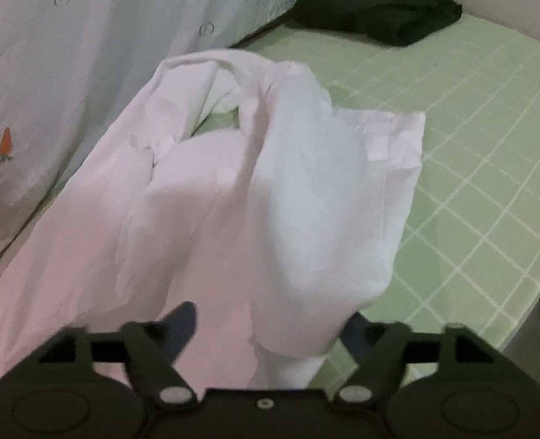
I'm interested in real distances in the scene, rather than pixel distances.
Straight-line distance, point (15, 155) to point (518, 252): 64.7 centimeters.
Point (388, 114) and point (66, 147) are 52.9 centimeters apart.
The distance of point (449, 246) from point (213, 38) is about 51.4 centimeters.
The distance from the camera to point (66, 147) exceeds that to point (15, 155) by 10.3 centimeters.
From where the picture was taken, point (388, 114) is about 30.6 centimeters away.
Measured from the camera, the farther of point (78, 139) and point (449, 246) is point (78, 139).
